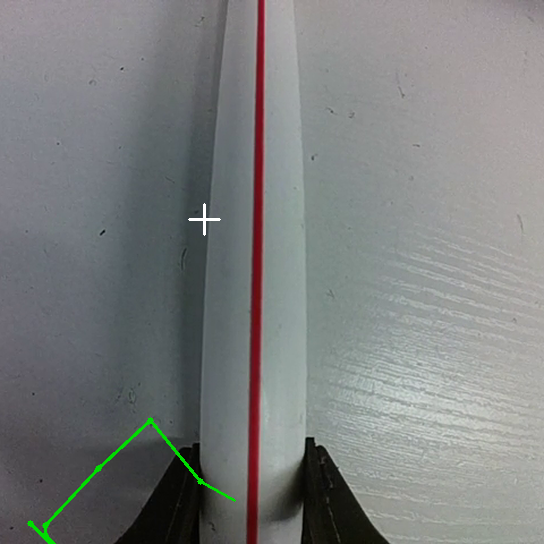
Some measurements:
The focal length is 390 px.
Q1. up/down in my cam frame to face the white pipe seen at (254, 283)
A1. Up

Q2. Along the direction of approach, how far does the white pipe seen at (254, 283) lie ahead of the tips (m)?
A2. 0.029 m

